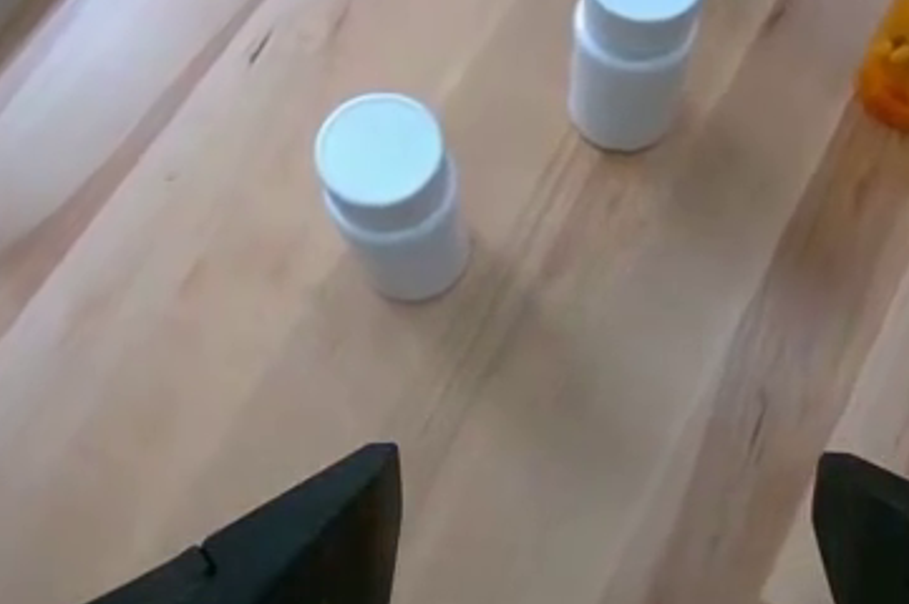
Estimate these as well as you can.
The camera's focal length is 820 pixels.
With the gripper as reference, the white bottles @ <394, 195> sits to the left.
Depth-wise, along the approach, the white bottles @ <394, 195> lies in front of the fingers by 0.124 m.
